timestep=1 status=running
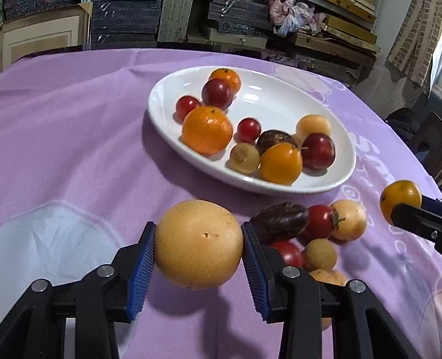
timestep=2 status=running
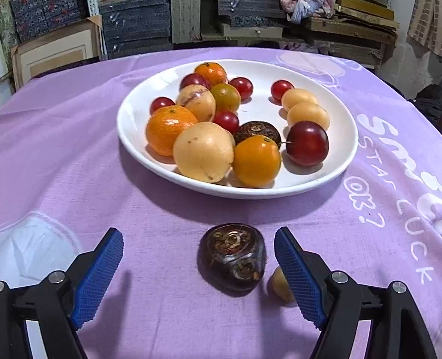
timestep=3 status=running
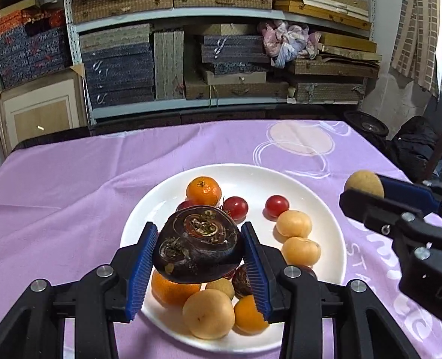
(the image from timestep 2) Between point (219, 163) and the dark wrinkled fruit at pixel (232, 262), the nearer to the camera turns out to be the dark wrinkled fruit at pixel (232, 262).
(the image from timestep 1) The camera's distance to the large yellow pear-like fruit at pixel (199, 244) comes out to 10 cm.
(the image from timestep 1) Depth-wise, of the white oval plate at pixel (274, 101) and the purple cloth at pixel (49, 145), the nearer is the purple cloth.
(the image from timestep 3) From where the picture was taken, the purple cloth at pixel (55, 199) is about 32 cm away.
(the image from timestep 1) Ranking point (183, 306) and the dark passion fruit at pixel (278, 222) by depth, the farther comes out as the dark passion fruit at pixel (278, 222).
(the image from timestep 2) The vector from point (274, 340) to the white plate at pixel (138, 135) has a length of 21 cm.
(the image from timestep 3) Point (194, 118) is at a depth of 127 cm.
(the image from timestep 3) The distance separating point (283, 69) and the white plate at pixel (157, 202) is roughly 127 cm.
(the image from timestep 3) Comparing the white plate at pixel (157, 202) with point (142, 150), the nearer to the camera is the white plate at pixel (157, 202).
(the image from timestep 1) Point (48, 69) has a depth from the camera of 33 cm.
